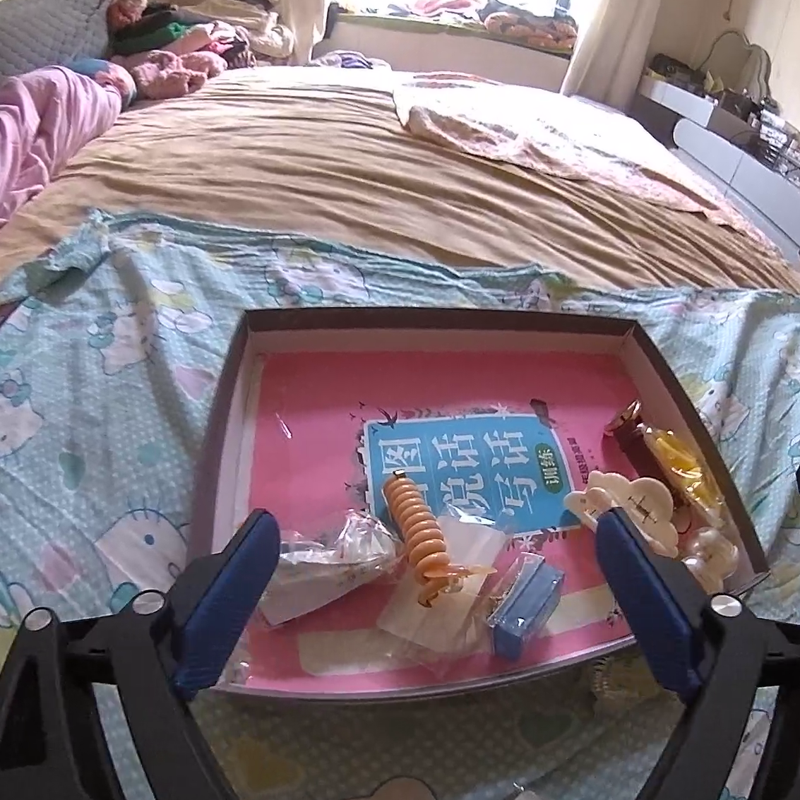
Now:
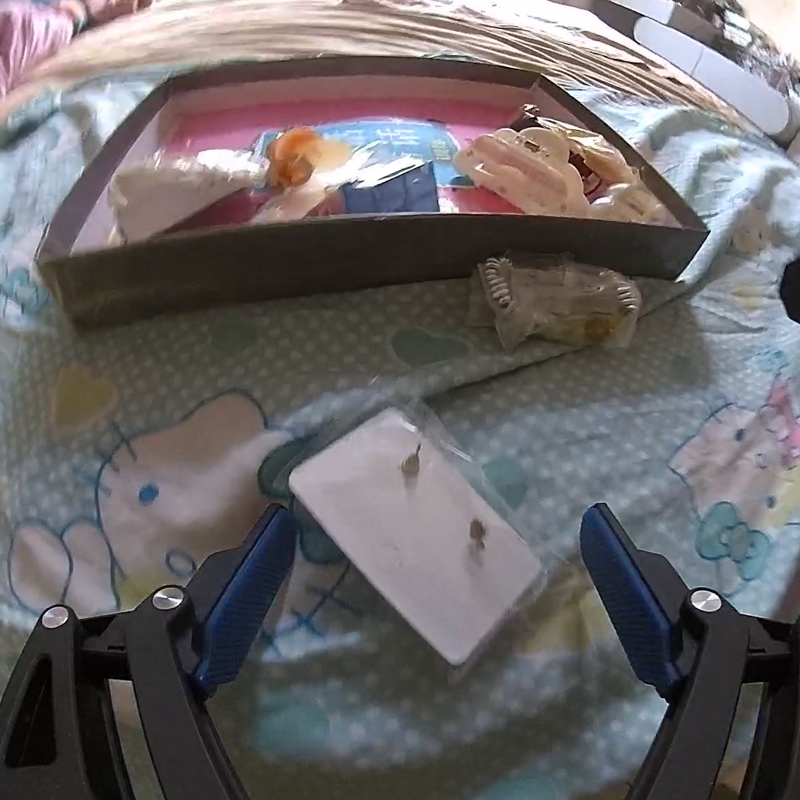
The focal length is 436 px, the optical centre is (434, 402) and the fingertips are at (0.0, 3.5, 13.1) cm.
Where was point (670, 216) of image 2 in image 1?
[744, 556]
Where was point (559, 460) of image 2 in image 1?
[620, 790]
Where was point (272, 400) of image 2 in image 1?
[440, 785]
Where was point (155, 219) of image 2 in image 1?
[296, 607]
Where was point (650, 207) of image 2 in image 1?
[730, 557]
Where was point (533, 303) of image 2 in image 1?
[624, 681]
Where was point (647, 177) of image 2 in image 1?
[730, 503]
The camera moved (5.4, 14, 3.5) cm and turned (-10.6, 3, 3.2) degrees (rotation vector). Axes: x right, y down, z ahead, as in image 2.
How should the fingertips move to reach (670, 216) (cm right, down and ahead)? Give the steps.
In image 1: (744, 556)
Lens distortion: too large to triangulate
Depth ≈ 20.0 cm
Right of the camera ≈ 13.0 cm
Down from the camera ≈ -10.3 cm
From the fingertips = (right, down, depth) - fingertips = (13.0, -10.3, 20.0) - (0.0, 3.5, 13.1) = (13.0, -13.8, 6.9) cm
If I closed now, would that point be between the fingertips? no
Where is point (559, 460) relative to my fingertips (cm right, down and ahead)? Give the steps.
In image 1: (620, 790)
Lens distortion: too large to triangulate
Depth ≈ 13.7 cm
Right of the camera ≈ 4.1 cm
Down from the camera ≈ 1.9 cm
From the fingertips = (right, down, depth) - fingertips = (4.1, 1.9, 13.7) - (0.0, 3.5, 13.1) = (4.1, -1.6, 0.6) cm
If I closed now, would that point be between the fingertips? maybe
